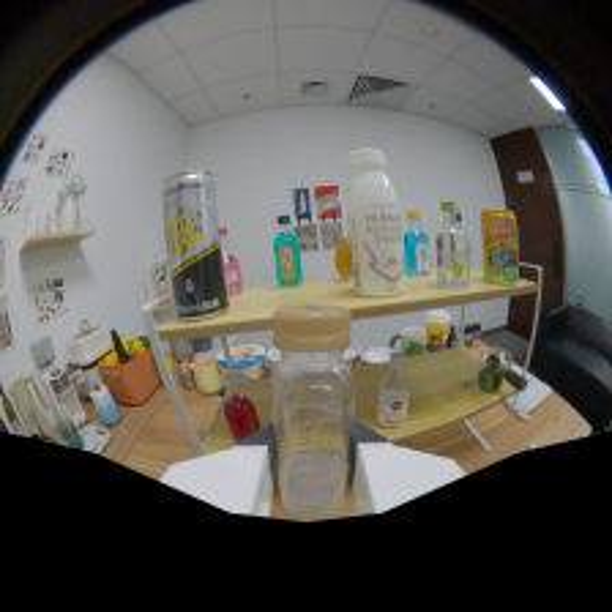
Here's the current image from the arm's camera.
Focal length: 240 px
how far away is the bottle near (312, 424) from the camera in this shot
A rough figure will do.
Looks like 9 centimeters.
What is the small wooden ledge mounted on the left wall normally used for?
Displaying or holding small items.
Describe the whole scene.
A clear container with a tan lid is held up close to the camera, in front of a two-level wooden rack holding drinks and other items. The rack stands on a wooden surface in a white-walled room with pictures on the walls. A dark door and a black seat are on the right.
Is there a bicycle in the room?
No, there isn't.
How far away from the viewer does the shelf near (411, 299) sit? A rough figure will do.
Its depth is about 20 centimeters.
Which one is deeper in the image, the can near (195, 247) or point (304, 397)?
The more distant is the can near (195, 247).
